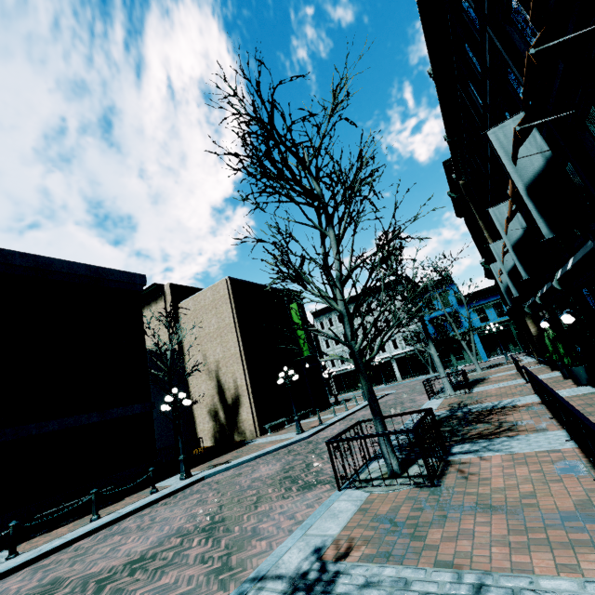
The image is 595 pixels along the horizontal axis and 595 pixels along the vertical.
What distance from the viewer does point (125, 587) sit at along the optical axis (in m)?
5.11

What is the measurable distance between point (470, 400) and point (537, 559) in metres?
11.3

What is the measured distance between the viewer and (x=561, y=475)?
472 cm

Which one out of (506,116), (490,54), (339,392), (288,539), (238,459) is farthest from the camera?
(339,392)

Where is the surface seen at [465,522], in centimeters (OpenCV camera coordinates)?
(235, 314, 416)

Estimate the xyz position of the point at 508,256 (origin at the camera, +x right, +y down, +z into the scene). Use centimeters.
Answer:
(1046, -206, 1478)

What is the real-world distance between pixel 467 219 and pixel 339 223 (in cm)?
2627

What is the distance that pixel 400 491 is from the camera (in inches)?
225

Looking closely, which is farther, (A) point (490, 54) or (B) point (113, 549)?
(A) point (490, 54)

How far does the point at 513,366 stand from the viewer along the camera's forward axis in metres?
21.5

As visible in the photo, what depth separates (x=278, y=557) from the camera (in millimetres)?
4457

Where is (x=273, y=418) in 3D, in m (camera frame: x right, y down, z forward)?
(-1.72, 8.82, 21.62)

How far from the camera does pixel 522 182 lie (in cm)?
645

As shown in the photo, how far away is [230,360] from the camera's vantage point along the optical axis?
21875 mm

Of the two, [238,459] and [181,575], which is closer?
[181,575]

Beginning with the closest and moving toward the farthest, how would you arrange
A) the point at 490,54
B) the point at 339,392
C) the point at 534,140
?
the point at 534,140 → the point at 490,54 → the point at 339,392

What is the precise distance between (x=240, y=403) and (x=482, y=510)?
18382 mm

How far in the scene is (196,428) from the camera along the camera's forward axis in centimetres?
2297

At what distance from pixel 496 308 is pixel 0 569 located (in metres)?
41.7

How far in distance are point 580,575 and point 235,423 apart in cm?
2037

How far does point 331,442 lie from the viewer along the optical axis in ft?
21.7

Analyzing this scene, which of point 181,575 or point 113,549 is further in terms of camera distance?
point 113,549

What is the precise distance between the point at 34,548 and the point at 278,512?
743cm
